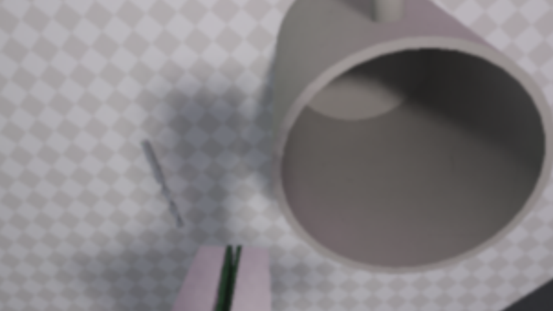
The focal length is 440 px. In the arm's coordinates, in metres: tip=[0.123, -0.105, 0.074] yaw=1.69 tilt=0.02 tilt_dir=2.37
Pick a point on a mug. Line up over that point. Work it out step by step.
Mug: at (398, 119)
Where the gripper would land: (264, 32)
Error right in the image ~ 0.070 m
Error up in the image ~ -0.041 m
Image right, in the arm's axes = (cos(yaw), sin(yaw)) = (cos(1.69), sin(1.69)) = (-0.119, 0.993)
Image up, in the arm's axes = (-sin(yaw), cos(yaw)) = (-0.993, -0.119)
Move = error right * image right + error up * image up = 0.070 * (-0.119, 0.993) + (-0.041) * (-0.993, -0.119) = (0.032, 0.074) m
Goal = tip + move = (0.123, -0.105) + (0.032, 0.074) = (0.155, -0.031) m
Length of the move = sqrt(0.032**2 + 0.074**2) = 0.081 m
Already lined up (within 0.02 m)? 0.081 >= 0.02, so no
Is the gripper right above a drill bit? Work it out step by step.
Drill bit: at (160, 180)
Where the gripper would land: (264, 32)
Error right in the image ~ -0.062 m
Error up in the image ~ -0.088 m
Image right, in the arm's axes = (cos(yaw), sin(yaw)) = (cos(1.69), sin(1.69)) = (-0.119, 0.993)
Image up, in the arm's axes = (-sin(yaw), cos(yaw)) = (-0.993, -0.119)
Move = error right * image right + error up * image up = -0.062 * (-0.119, 0.993) + (-0.088) * (-0.993, -0.119) = (0.095, -0.051) m
Goal = tip + move = (0.123, -0.105) + (0.095, -0.051) = (0.218, -0.156) m
Length of the move = sqrt(0.095**2 + (-0.051)**2) = 0.108 m
Lined up (within 0.02 m)? 0.108 >= 0.02, so no
